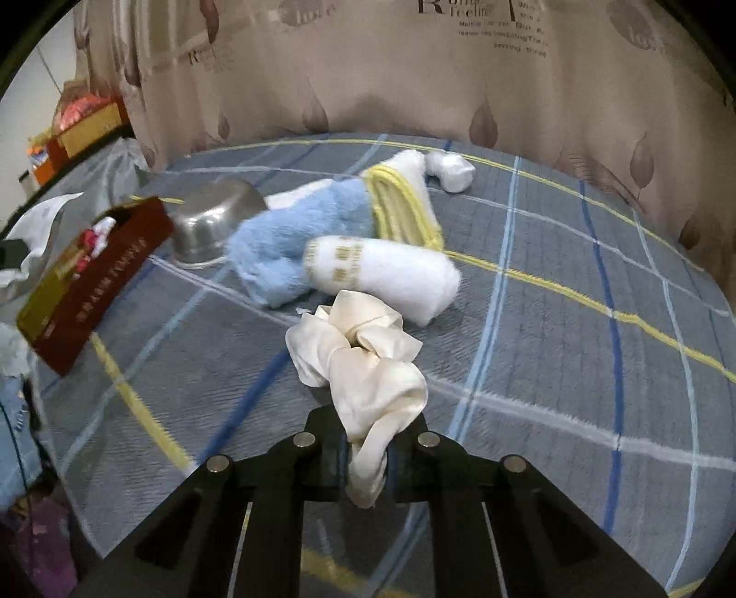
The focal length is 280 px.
### distance camera the fluffy blue towel
If it isn't there, say n/a.
The fluffy blue towel is at a depth of 17.2 centimetres.

### yellow-edged folded cloth visible?
Yes.

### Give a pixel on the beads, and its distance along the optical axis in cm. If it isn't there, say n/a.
n/a

### What's the camera depth reading for the crumpled cream cloth? If it isn't there, say n/a.
In this image, the depth of the crumpled cream cloth is roughly 10.0 centimetres.

### Where in the image do you see a leaf-patterned curtain, and how far from the camera (in cm)? If it isn't there, say n/a.
<414, 83>, 31.6 centimetres

